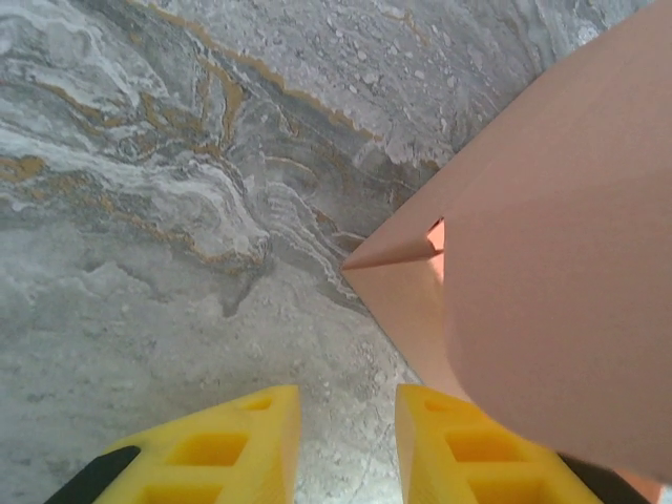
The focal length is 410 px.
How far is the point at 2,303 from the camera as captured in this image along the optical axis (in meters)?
0.078

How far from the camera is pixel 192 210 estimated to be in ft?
0.326

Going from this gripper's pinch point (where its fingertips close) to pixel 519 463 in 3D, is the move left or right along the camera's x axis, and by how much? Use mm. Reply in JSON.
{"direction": "right", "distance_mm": 24}

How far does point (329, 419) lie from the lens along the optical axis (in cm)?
11.1

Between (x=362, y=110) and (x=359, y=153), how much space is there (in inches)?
0.58

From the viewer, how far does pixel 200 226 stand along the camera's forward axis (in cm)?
10.0

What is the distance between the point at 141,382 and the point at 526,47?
20.0 centimetres

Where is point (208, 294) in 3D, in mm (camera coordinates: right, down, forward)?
(-32, 10, 99)

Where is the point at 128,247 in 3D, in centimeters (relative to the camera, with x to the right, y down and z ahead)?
(-4.7, -0.1, 9.1)

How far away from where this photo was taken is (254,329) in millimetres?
103

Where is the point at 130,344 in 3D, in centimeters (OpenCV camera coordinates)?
(-4.6, 2.0, 8.9)

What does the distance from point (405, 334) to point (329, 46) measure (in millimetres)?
90

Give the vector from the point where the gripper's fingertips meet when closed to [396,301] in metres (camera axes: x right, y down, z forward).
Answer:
(0.013, -0.023, 0.011)

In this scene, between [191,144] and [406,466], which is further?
[191,144]

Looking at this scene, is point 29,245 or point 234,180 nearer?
point 29,245

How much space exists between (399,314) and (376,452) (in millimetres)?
42

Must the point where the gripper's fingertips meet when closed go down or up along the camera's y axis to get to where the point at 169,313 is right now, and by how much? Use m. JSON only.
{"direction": "up", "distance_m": 0.021}

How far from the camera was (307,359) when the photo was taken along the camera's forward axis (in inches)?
4.32

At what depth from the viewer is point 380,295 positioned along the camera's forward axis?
10.8 cm

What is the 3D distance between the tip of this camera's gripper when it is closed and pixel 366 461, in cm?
3.3

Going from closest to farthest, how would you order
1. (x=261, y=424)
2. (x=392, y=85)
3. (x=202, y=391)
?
1. (x=261, y=424)
2. (x=202, y=391)
3. (x=392, y=85)

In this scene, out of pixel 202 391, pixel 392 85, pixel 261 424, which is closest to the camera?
pixel 261 424

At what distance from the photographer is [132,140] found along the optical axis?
3.71 inches

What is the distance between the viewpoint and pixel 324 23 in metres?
0.127

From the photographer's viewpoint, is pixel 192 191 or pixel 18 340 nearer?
pixel 18 340

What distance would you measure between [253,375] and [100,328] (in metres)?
0.036
